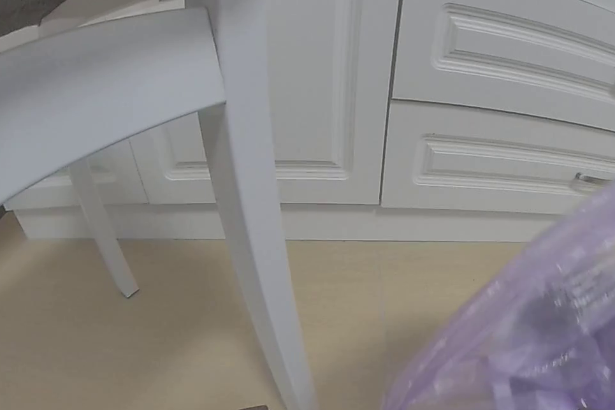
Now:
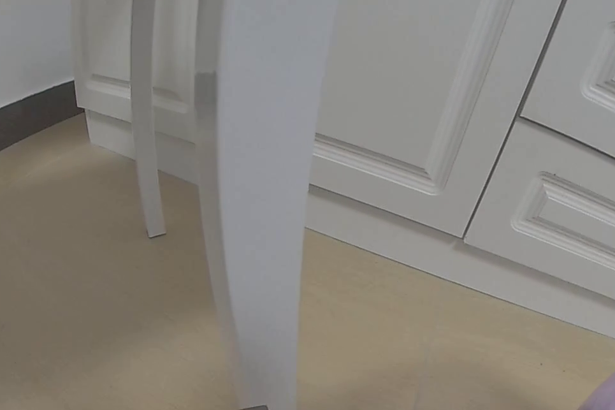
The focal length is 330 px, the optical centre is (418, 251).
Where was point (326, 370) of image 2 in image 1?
[313, 340]
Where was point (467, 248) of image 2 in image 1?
[386, 210]
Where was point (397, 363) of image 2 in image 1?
[363, 316]
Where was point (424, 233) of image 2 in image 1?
[349, 210]
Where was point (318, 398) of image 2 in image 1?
[315, 361]
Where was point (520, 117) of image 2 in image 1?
[393, 98]
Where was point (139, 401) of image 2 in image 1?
out of view
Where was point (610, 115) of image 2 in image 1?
[462, 76]
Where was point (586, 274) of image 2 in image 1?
[486, 200]
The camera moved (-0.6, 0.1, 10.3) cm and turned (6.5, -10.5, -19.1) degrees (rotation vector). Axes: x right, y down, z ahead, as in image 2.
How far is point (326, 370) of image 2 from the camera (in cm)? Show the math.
Same point in image 1: (313, 340)
Lens distortion: too large to triangulate
Estimated depth ~ 33.4 cm
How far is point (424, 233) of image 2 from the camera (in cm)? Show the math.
Same point in image 1: (349, 210)
Lens distortion: small
Corrected for the turn = (349, 210) rotated by (-6.5, 10.5, 19.1) degrees = (420, 238)
Shift in y = 238 - 233 = 5 px, too small to triangulate
Estimated depth ~ 46.3 cm
